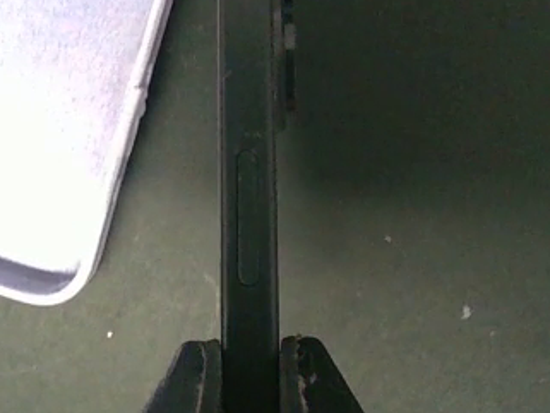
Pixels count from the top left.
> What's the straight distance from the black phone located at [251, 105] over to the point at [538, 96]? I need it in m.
0.112 metres
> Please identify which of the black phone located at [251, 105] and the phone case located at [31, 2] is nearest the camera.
the black phone
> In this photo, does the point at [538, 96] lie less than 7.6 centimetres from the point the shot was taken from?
no
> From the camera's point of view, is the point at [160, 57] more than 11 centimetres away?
yes
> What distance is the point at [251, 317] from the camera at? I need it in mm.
88 millimetres
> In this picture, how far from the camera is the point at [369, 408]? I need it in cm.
19.2 centimetres
